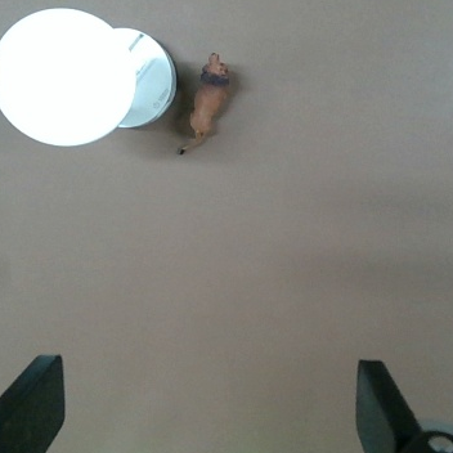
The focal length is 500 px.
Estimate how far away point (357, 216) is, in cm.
65.8
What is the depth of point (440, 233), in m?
0.661
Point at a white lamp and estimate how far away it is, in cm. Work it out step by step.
Pixel: (73, 77)
Opposite edges: (59, 7), (102, 135)
Apparent size = √((102 − 59)² + (135 − 7)²) = 135 px
Actual size ≈ 11.3 cm
Distance from the camera = focal length × actual size ÷ apparent size = 500 × 11.3 ÷ 135 = 41.9 cm
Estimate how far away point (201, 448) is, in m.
0.718
